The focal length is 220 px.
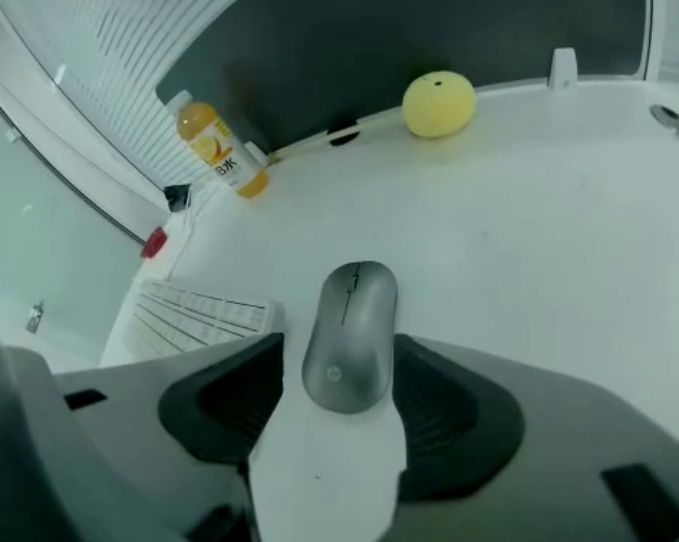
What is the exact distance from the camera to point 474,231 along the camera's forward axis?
0.506ft

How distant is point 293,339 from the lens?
0.609 ft

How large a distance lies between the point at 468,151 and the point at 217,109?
0.399 m

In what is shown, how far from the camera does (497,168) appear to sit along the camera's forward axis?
16.4 centimetres

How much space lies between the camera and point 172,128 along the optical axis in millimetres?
337

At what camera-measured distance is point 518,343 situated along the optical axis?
0.373 ft

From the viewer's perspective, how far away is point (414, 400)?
8.1cm

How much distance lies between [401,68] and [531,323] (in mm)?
313

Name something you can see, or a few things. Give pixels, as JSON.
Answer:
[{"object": "keyboard", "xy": [205, 316]}, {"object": "mouse", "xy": [352, 334]}]

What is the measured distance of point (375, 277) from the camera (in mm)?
154

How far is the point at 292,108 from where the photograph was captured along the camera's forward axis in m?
0.278

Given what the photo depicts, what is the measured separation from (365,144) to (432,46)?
0.523ft

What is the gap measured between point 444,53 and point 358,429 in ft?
1.291

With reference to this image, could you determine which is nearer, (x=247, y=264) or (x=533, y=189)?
(x=533, y=189)

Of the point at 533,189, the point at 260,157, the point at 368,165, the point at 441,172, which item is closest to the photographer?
the point at 533,189

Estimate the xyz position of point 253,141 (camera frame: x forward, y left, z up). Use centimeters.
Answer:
(34.4, 16.3, 23.9)

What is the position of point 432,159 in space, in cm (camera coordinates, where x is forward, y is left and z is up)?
(20.3, -10.2, 11.7)
